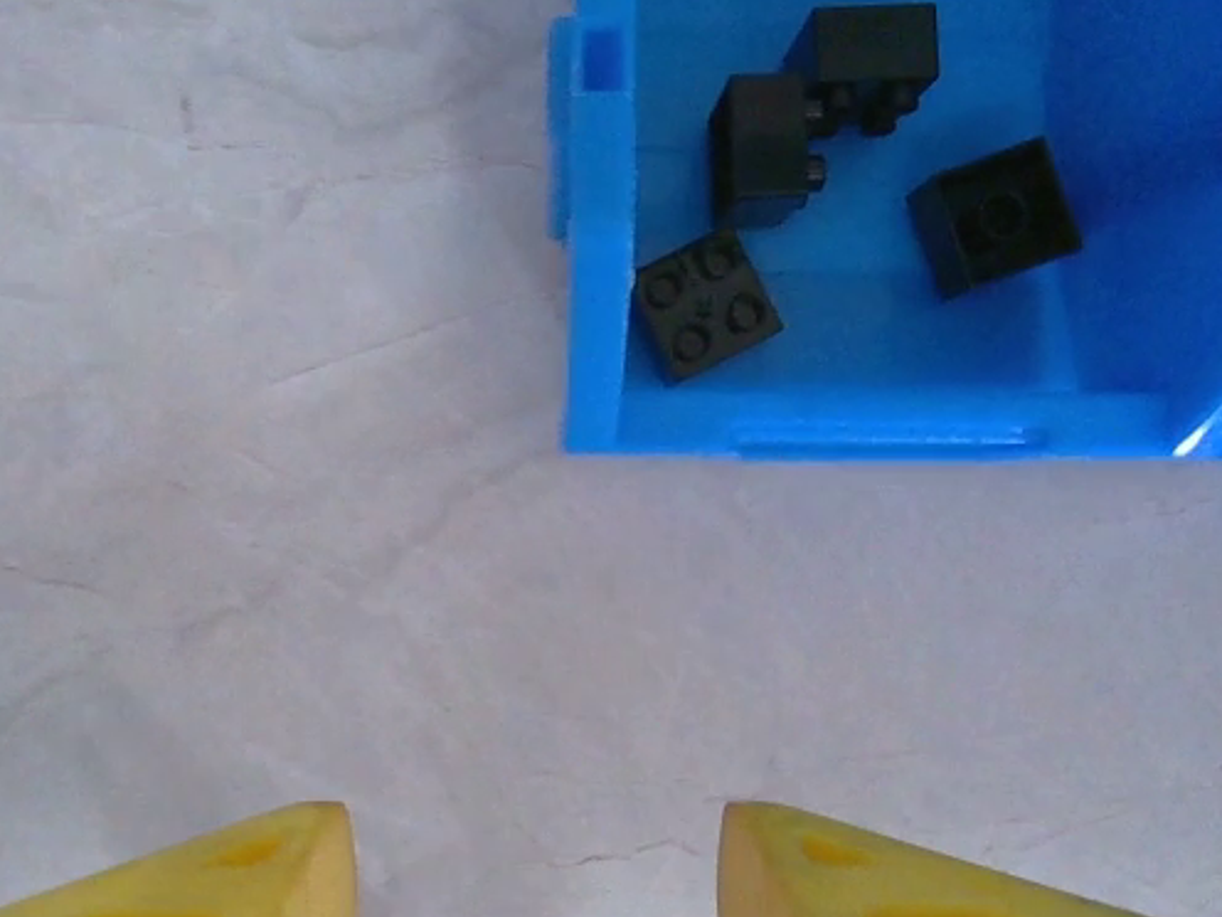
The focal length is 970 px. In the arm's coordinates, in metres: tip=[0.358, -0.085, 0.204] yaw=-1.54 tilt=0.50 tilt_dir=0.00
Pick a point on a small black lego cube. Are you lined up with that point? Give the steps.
Small black lego cube: pixel (703, 301)
Going straight down, the gripper lands at: (517, 641)
Gap right in the picture ≈ 0.049 m
Gap up in the picture ≈ 0.093 m
Picture right, in the arm's axes = (cos(yaw), sin(yaw)) = (cos(-1.54), sin(-1.54)) = (0.031, -1.000)
Picture up, in the arm's axes = (-sin(yaw), cos(yaw)) = (1.000, 0.031)
Move = gap right × picture right + gap up × picture up = 0.049 × (0.031, -1.000) + 0.093 × (1.000, 0.031) = (0.095, -0.046) m
Goal = tip + move = (0.358, -0.085) + (0.095, -0.046) = (0.453, -0.131) m
Length of the move = √(0.095² + (-0.046)²) = 0.106 m
Lined up (within 0.02 m)? 0.106 ≥ 0.02, so no
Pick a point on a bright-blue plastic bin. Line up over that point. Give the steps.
Bright-blue plastic bin: pixel (1146, 30)
Going straight down, the gripper lands at: (517, 641)
Gap right in the picture ≈ 0.147 m
Gap up in the picture ≈ 0.148 m
Picture right, in the arm's axes = (cos(yaw), sin(yaw)) = (cos(-1.54), sin(-1.54)) = (0.031, -1.000)
Picture up, in the arm's axes = (-sin(yaw), cos(yaw)) = (1.000, 0.031)
Move = gap right × picture right + gap up × picture up = 0.147 × (0.031, -1.000) + 0.148 × (1.000, 0.031) = (0.153, -0.142) m
Goal = tip + move = (0.358, -0.085) + (0.153, -0.142) = (0.511, -0.227) m
Length of the move = √(0.153² + (-0.142)²) = 0.209 m
Lined up already (within 0.02 m)? 0.209 ≥ 0.02, so no
